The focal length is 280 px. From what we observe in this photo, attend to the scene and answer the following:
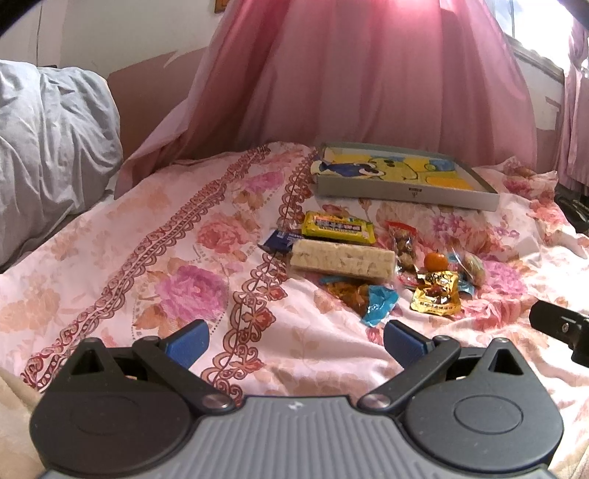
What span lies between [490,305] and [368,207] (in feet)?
0.828

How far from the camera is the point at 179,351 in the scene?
0.099 m

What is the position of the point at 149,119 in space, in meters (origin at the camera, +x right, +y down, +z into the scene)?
(-0.556, -0.514, 0.825)

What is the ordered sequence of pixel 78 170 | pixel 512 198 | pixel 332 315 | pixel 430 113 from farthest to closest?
1. pixel 430 113
2. pixel 512 198
3. pixel 78 170
4. pixel 332 315

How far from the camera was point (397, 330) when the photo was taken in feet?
0.393

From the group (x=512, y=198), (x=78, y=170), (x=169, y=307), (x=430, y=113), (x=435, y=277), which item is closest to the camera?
(x=169, y=307)

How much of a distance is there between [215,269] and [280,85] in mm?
564

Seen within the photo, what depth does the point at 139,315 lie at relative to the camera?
244mm

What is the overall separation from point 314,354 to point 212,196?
383 mm

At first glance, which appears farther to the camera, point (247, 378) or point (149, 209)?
point (149, 209)

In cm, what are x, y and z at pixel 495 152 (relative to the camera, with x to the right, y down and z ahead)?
(55.0, -28.9, 56.9)

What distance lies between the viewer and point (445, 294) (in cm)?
30.8

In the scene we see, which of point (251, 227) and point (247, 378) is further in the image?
point (251, 227)

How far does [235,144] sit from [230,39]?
33.6cm

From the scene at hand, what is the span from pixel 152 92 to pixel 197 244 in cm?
81.4

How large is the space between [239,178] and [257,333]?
417 mm

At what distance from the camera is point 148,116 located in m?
0.817

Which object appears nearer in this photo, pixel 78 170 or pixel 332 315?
pixel 332 315

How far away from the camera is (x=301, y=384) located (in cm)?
19.6

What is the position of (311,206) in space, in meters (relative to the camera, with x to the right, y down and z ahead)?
(0.024, -0.083, 0.450)

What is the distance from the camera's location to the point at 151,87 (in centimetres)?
76.1

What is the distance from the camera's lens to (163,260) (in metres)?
0.322

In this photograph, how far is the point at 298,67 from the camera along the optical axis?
60.2cm
